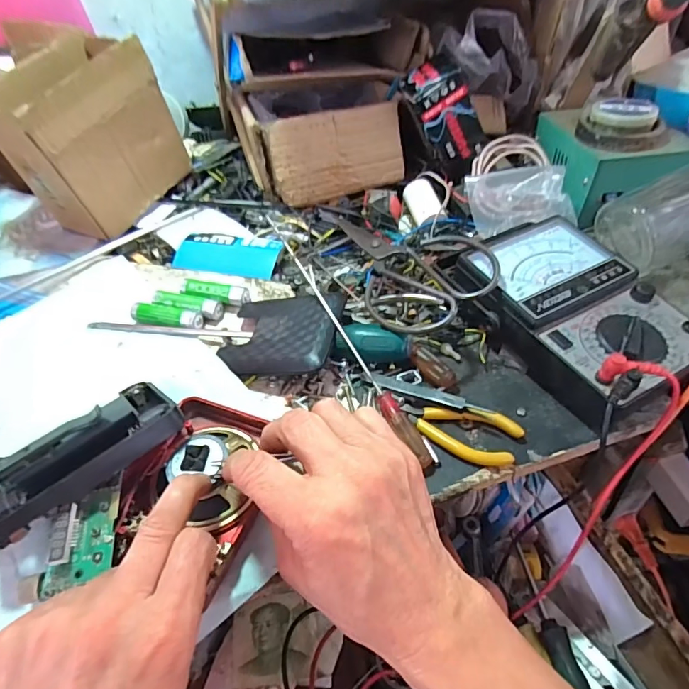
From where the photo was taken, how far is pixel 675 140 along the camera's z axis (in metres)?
0.438

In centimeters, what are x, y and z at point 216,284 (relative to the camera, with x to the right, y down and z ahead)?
(-11.7, -5.5, 43.2)

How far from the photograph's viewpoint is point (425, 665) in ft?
0.731

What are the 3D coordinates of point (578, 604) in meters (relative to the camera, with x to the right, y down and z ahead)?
(0.196, 0.218, 0.394)

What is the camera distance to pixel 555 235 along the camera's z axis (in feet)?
1.310

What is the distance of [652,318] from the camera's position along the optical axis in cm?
34.3

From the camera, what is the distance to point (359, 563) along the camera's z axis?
21.7 centimetres

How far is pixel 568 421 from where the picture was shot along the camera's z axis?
334 mm

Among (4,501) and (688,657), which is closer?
(4,501)

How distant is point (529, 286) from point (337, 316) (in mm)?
150

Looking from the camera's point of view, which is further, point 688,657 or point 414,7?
point 414,7

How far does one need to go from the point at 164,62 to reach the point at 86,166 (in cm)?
32.0

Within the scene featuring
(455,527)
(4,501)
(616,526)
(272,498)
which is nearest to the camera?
(272,498)

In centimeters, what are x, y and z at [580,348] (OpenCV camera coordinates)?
(16.4, 0.3, 32.6)

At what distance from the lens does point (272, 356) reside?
360mm

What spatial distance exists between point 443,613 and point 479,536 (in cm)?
23.2

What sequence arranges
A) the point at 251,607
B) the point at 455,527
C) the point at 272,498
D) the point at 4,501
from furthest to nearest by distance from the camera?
1. the point at 455,527
2. the point at 251,607
3. the point at 4,501
4. the point at 272,498

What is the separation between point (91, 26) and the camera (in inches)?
23.99

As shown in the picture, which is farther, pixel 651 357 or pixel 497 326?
pixel 497 326

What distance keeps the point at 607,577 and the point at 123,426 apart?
0.362 metres

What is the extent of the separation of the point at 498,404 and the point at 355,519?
172 millimetres

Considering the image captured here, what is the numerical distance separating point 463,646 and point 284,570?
9.4 cm

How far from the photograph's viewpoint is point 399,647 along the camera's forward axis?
22.6 cm
